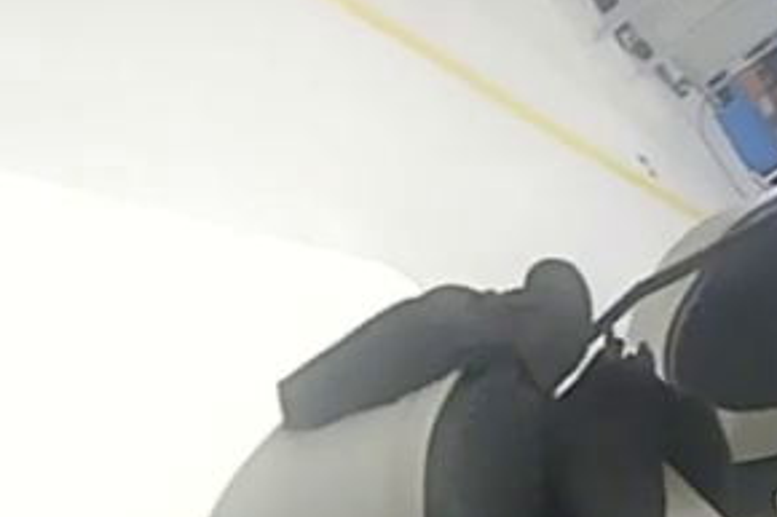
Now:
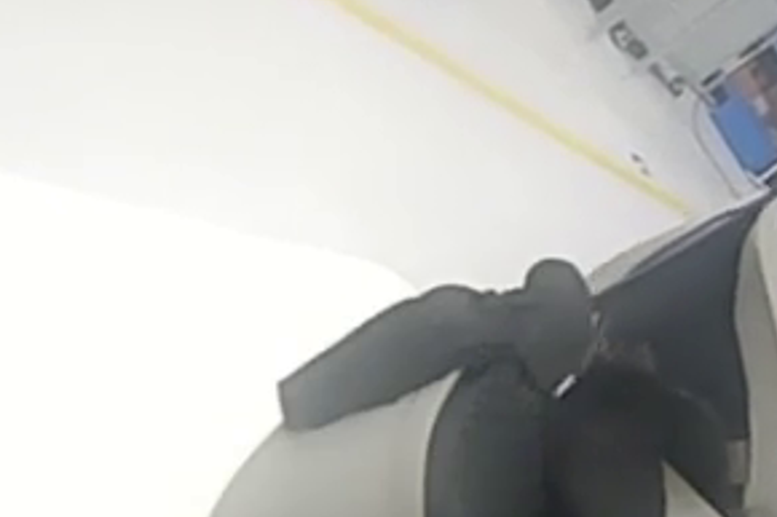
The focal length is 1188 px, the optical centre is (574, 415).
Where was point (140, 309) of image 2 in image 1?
[149, 309]
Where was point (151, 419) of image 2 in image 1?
[160, 417]
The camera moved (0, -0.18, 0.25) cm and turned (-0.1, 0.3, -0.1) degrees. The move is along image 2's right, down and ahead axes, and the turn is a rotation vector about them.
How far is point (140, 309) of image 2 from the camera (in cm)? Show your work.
In image 1: (149, 309)
Lens distortion: small
Corrected for the turn = (149, 309) rotated by (0.1, -0.3, 0.1) degrees = (142, 306)
Disparity in y = 306 - 309 = -3 px, too small to triangulate
Depth by eye ~ 56.7 cm
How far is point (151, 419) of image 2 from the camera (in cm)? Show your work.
In image 1: (160, 417)
Lens distortion: small
Corrected for the turn = (160, 417) rotated by (0.1, -0.3, 0.1) degrees = (153, 414)
Disparity in y = 414 - 419 = -5 px, too small to triangulate
Depth by eye ~ 53.0 cm
